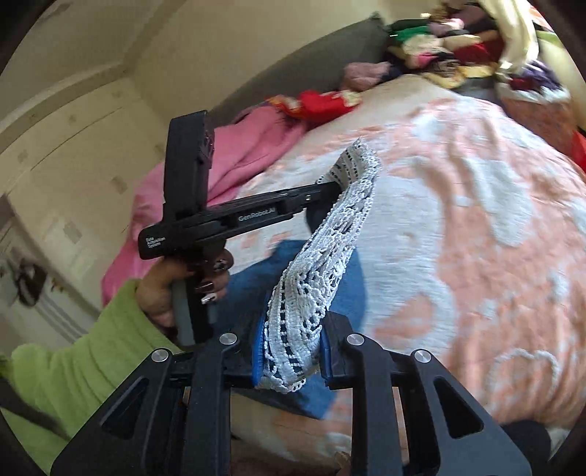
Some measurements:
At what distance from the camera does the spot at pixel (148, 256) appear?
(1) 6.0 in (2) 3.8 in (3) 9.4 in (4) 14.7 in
(1) 6.0 in
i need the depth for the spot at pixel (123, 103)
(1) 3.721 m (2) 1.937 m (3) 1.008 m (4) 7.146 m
(2) 1.937 m
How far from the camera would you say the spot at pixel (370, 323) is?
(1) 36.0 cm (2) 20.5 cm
(2) 20.5 cm
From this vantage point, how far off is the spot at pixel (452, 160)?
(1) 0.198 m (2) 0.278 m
(2) 0.278 m
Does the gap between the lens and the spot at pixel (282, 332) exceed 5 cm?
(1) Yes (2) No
(1) Yes
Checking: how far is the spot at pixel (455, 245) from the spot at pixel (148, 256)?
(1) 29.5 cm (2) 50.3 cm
(1) 29.5 cm
